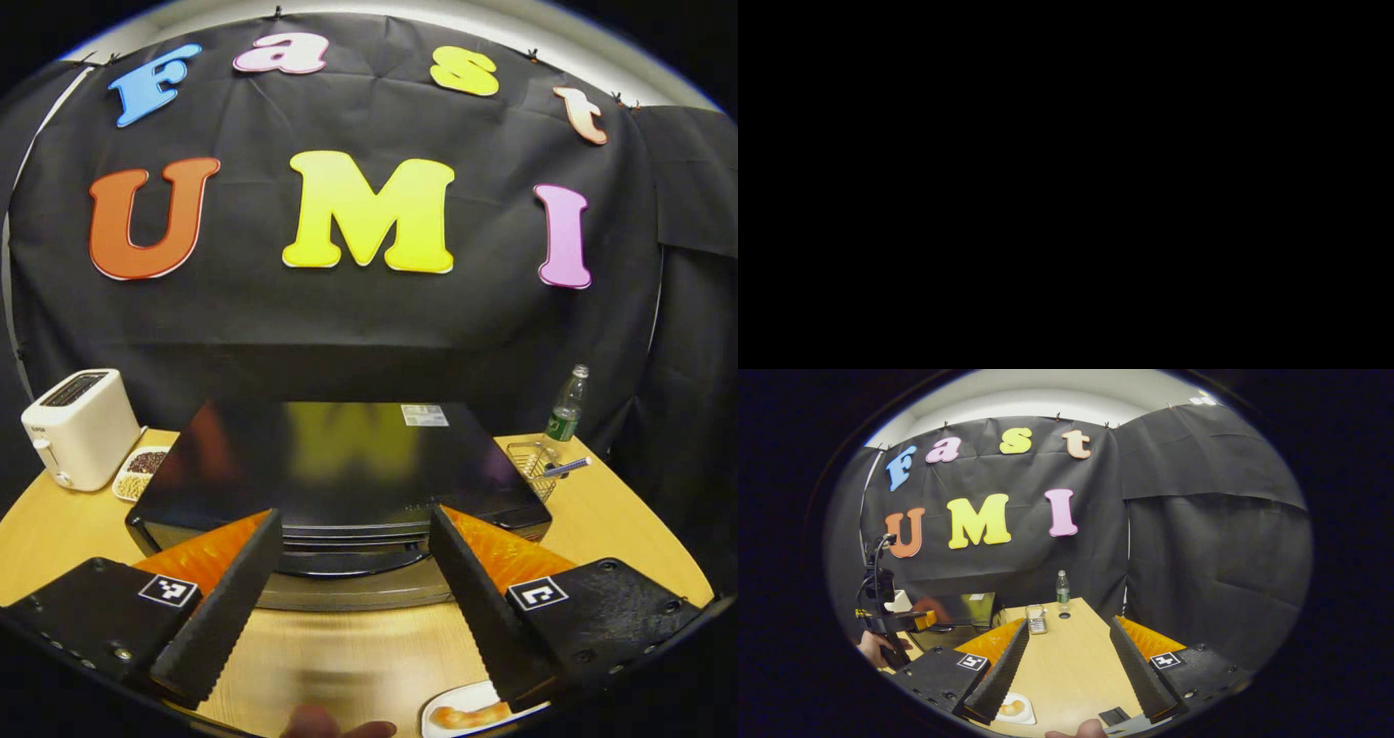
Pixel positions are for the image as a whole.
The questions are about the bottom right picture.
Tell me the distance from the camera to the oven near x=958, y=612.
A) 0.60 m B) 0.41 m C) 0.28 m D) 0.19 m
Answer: B) 0.41 m
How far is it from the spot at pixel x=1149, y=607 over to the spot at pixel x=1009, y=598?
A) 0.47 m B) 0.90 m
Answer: B) 0.90 m
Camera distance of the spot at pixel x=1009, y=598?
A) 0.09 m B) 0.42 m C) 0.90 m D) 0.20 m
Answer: C) 0.90 m
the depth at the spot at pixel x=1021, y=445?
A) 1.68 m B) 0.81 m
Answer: B) 0.81 m
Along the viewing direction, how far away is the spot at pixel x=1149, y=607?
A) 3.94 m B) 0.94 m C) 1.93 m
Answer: B) 0.94 m
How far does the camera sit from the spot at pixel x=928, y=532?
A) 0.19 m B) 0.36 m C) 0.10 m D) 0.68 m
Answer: D) 0.68 m
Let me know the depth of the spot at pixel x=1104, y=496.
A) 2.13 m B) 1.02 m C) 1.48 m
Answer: B) 1.02 m
